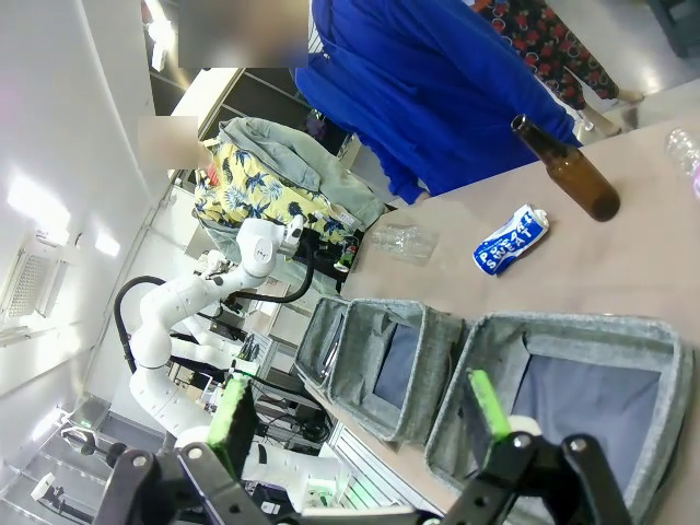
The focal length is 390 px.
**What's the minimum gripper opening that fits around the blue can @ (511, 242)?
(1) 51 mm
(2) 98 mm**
1

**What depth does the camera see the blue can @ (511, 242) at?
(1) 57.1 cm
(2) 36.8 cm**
1

